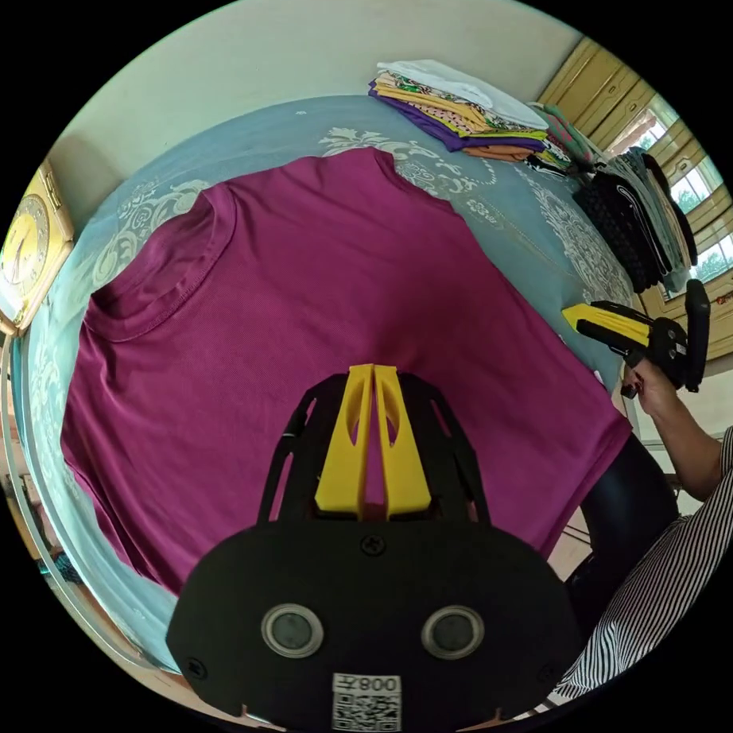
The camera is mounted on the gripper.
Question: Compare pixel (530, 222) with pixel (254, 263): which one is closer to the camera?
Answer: Pixel (254, 263), I think.

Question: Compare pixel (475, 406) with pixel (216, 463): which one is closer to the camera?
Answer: Pixel (216, 463), I think.

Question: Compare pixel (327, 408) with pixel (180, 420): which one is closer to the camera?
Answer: Pixel (327, 408), I think.

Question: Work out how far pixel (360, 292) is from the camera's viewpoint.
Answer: The camera is 21 centimeters from pixel (360, 292).

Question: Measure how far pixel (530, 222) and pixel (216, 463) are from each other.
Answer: Somewhere around 61 centimeters.

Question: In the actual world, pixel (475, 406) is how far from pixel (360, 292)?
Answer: Approximately 16 centimeters.

